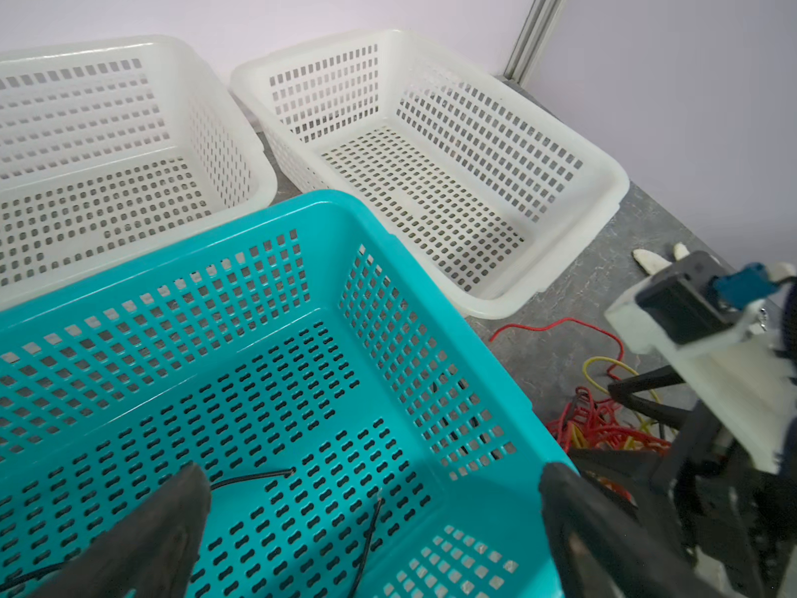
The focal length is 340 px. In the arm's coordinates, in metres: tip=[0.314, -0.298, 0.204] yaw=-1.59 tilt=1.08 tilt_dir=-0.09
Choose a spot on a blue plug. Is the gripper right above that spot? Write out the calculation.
Blue plug: at (744, 284)
Spot straight below the gripper: (330, 524)
Error right in the image ≈ 0.170 m
Error up in the image ≈ 0.075 m
Image right, in the arm's axes = (cos(yaw), sin(yaw)) = (cos(-1.59), sin(-1.59)) = (-0.019, -1.000)
Image up, in the arm's axes = (-sin(yaw), cos(yaw)) = (1.000, -0.019)
Move = error right × image right + error up × image up = 0.170 × (-0.019, -1.000) + 0.075 × (1.000, -0.019) = (0.072, -0.171) m
Goal = tip + move = (0.314, -0.298) + (0.072, -0.171) = (0.386, -0.469) m
Length of the move = √(0.072² + (-0.171)²) = 0.186 m
Lined up (within 0.02 m)? 0.186 ≥ 0.02, so no
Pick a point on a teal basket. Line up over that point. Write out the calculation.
Teal basket: at (193, 253)
Spot straight below the gripper: (330, 524)
Error right in the image ≈ -0.103 m
Error up in the image ≈ 0.135 m
Image right, in the arm's axes = (cos(yaw), sin(yaw)) = (cos(-1.59), sin(-1.59)) = (-0.019, -1.000)
Image up, in the arm's axes = (-sin(yaw), cos(yaw)) = (1.000, -0.019)
Move = error right × image right + error up × image up = -0.103 × (-0.019, -1.000) + 0.135 × (1.000, -0.019) = (0.137, 0.100) m
Goal = tip + move = (0.314, -0.298) + (0.137, 0.100) = (0.451, -0.198) m
Length of the move = √(0.137² + 0.100²) = 0.170 m
Lined up already (within 0.02 m)? 0.170 ≥ 0.02, so no
